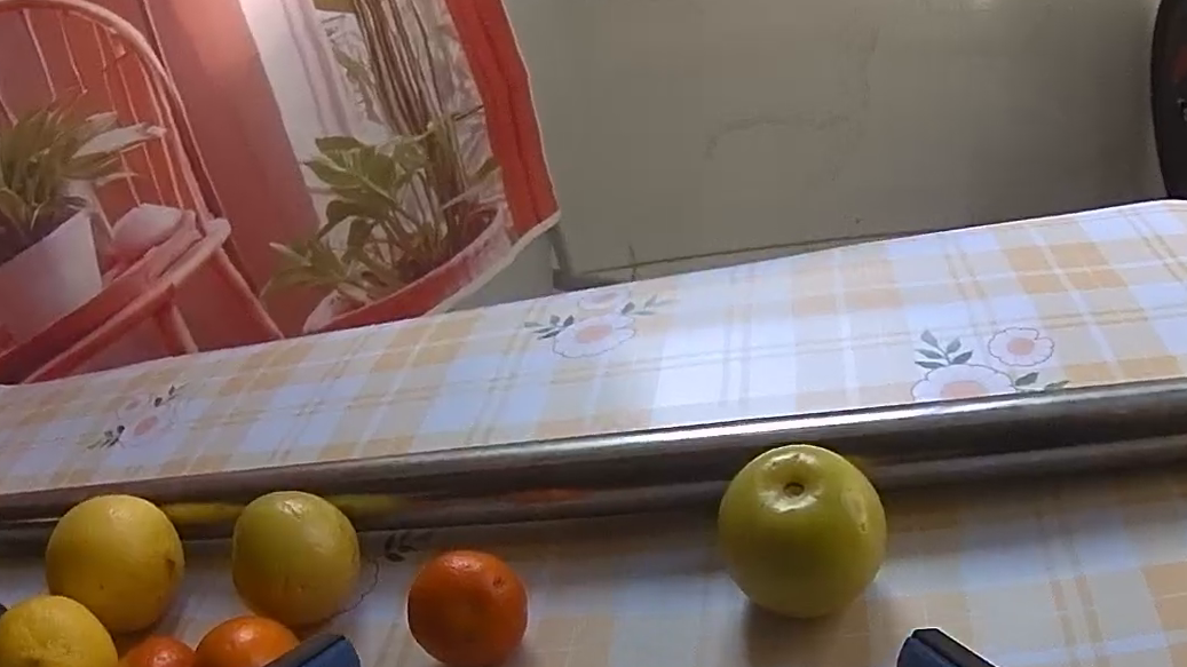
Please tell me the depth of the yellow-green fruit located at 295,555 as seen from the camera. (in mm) ~263 millimetres.
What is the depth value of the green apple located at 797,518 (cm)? ~22.0 centimetres.
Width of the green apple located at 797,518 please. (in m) ~0.045 metres.
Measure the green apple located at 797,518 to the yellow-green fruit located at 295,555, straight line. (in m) ~0.159 metres.
